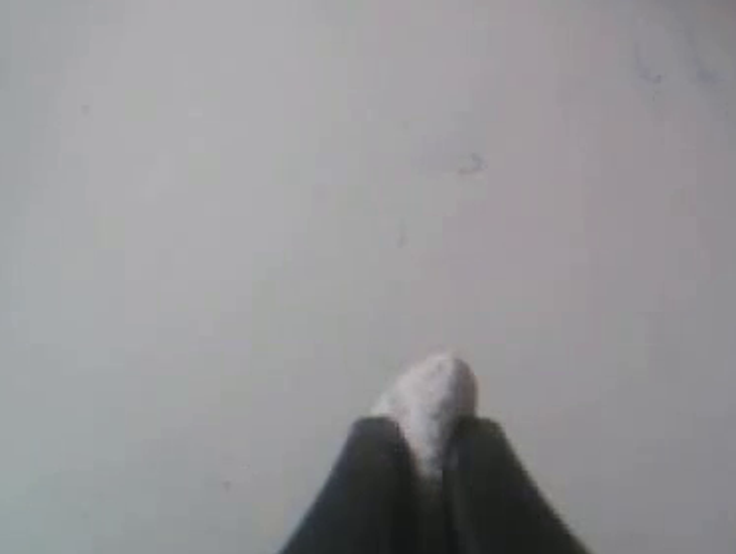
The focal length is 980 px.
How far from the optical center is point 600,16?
0.815 ft

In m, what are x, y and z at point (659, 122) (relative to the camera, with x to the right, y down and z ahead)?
(0.073, -0.039, 0.242)

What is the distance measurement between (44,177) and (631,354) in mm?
163

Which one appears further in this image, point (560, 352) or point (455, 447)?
point (560, 352)

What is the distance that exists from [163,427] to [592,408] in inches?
4.28

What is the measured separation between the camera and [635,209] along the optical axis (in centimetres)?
24.1

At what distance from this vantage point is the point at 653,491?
23.2cm

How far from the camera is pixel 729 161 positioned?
0.781 ft

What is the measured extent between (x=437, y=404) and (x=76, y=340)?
17.0 cm

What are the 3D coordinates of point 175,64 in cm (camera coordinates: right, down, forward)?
(-5.3, -5.8, 26.8)

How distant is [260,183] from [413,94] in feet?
0.154

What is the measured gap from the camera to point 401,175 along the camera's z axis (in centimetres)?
25.3

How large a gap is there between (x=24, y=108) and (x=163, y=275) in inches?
2.50

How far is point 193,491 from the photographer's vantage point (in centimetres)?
25.2

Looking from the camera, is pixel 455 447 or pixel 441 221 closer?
pixel 455 447

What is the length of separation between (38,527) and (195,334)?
0.063 m

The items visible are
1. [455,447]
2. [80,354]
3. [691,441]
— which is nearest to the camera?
[455,447]

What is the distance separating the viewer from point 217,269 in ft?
0.848

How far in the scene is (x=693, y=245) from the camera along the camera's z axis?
23.7cm

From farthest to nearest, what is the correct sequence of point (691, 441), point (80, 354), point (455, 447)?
point (80, 354) → point (691, 441) → point (455, 447)

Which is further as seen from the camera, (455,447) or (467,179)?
(467,179)

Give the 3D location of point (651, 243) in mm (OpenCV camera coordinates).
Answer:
(70, -8, 239)

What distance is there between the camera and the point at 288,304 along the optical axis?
254mm
